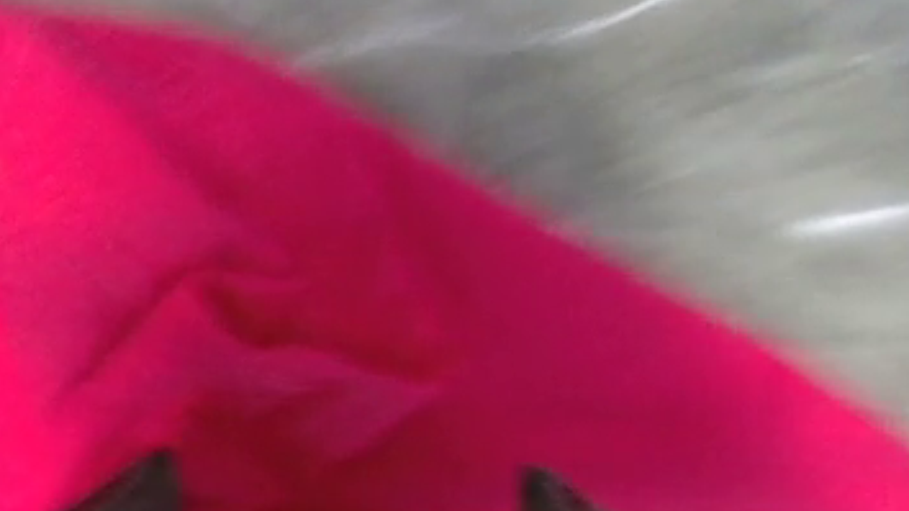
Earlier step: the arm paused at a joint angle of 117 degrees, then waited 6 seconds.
Question: Is the pink cloth at (80, 309) leftward or rightward of the gripper?
Answer: Left.

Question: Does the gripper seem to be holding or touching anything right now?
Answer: Its two dark tips are right over the bright pink material, but it's not clear whether they are touching it.

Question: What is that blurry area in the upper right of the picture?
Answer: A shiny grey surface with white streaks

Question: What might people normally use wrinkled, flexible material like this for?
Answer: If it's fabric, it would normally be used for things like clothing, covering or wiping.

Question: Along the approach direction, how far must the gripper still advance to reach the pink cloth at (80, 309)? A rough figure will do.
Answer: 3cm.

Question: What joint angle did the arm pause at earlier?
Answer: 117 degrees

